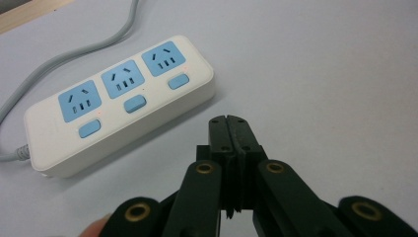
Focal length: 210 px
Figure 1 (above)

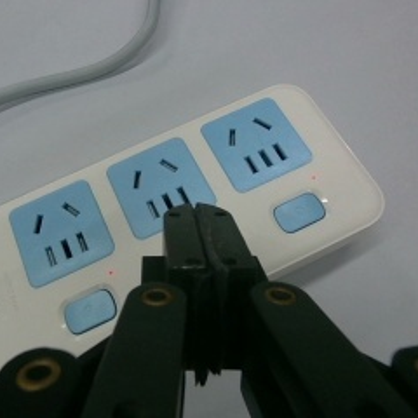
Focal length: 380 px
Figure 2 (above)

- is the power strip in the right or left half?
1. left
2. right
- 1
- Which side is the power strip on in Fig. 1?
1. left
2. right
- 1
